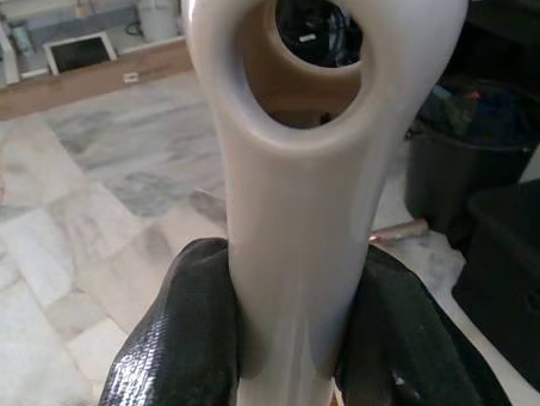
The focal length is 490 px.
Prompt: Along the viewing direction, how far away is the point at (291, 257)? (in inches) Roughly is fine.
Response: I'd estimate 3 in.

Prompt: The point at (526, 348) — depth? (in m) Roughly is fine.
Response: About 0.86 m.

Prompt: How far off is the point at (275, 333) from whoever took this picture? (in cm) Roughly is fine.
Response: The depth is 8 cm.

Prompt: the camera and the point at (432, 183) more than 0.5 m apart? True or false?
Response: true

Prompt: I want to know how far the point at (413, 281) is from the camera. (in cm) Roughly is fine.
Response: 8 cm or so.

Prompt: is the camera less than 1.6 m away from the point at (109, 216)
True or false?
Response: true

